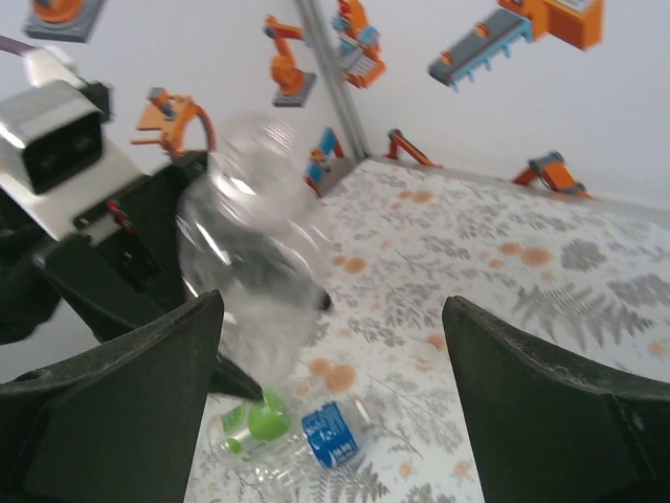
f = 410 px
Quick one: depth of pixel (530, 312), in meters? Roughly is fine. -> 0.55 meters.
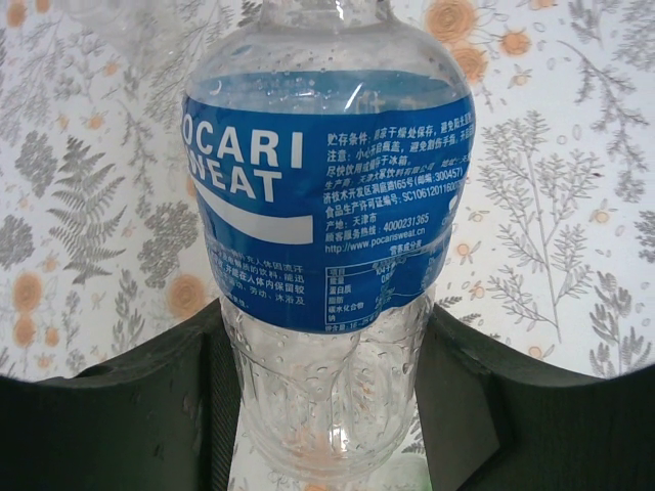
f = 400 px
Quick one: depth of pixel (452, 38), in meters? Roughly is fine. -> 0.32 meters.
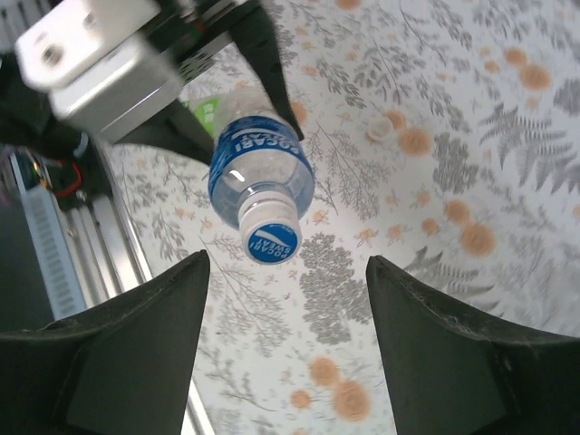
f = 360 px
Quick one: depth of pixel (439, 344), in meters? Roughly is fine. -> 0.08 meters.
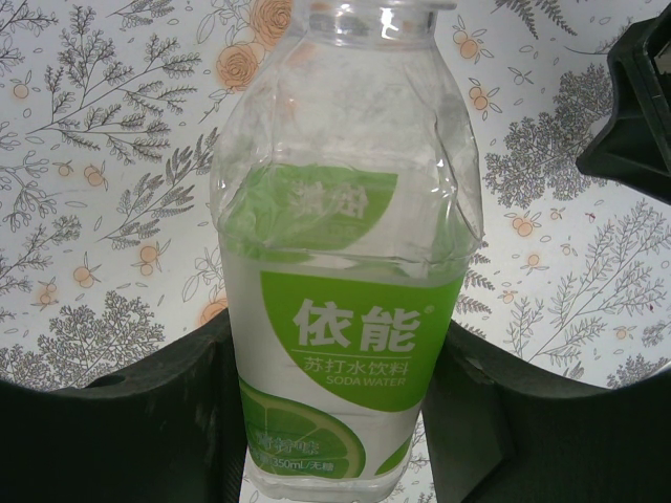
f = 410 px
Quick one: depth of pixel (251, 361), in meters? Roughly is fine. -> 0.10 meters.
